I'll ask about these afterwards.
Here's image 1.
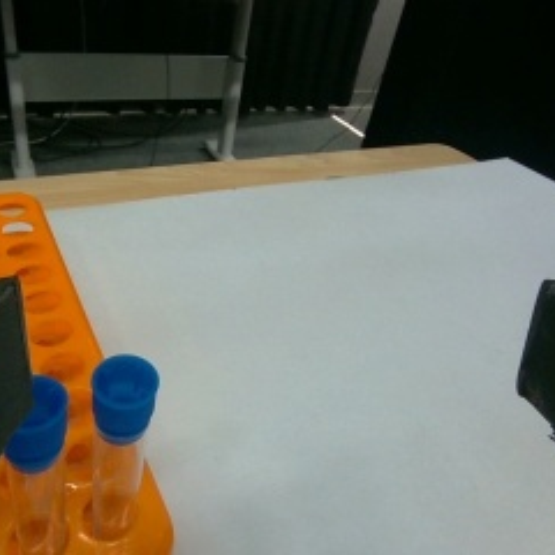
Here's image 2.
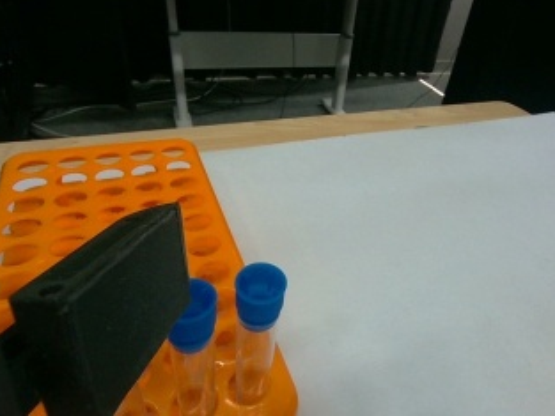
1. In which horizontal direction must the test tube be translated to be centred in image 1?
Right.
